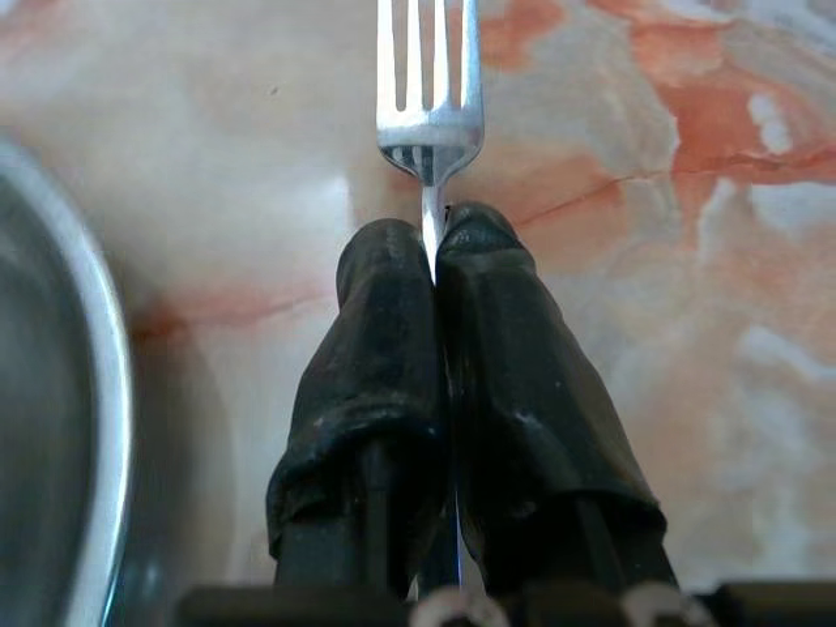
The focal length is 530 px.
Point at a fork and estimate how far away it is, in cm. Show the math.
Pixel: (431, 127)
Endpoints: (378, 140), (482, 140)
Span in pixels = 482 - 378 = 104 px
True span ~ 2.5 cm
Distance from the camera = focal length * true span / span in pixels = 530 * 2.5 / 104 = 12.7 cm
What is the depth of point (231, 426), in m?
0.115
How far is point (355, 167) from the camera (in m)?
0.148
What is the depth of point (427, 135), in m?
0.120
